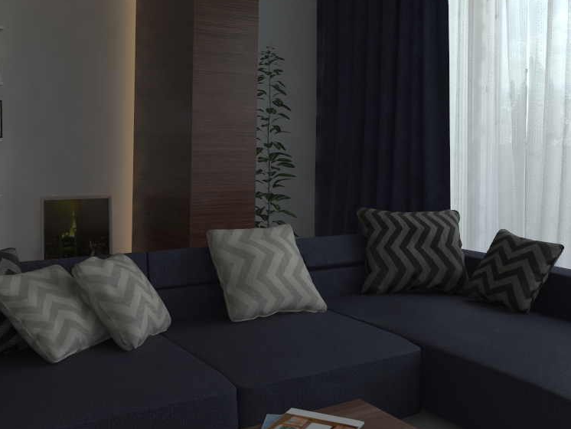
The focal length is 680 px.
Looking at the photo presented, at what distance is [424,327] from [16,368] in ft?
5.21

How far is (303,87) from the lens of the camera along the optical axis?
577 centimetres

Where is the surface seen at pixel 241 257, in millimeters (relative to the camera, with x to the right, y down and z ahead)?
(-197, 192, 3121)

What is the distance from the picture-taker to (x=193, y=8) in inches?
161

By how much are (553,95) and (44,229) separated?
138 inches

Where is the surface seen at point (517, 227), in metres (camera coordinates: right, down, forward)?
(1.45, 0.08, 4.17)

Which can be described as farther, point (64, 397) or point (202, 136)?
point (202, 136)

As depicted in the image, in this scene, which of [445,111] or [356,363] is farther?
[445,111]

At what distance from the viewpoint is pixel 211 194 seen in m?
4.27

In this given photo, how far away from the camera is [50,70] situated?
4809 millimetres

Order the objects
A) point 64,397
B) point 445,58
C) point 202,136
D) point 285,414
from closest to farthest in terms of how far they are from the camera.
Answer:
point 285,414
point 64,397
point 202,136
point 445,58

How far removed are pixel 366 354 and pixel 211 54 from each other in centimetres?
229

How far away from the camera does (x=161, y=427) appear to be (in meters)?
2.19

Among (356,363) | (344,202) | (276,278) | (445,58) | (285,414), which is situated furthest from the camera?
(344,202)

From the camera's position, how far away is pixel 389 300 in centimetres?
339

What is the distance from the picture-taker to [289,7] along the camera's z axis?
18.4 ft

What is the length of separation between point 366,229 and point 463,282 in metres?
0.58

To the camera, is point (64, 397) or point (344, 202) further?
point (344, 202)

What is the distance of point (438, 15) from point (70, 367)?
3365mm

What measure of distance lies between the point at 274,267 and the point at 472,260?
118 centimetres

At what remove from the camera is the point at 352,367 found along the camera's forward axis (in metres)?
2.56

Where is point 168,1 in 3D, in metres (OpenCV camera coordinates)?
(-0.78, -1.41, 4.42)

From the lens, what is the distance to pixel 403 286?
3.58 m
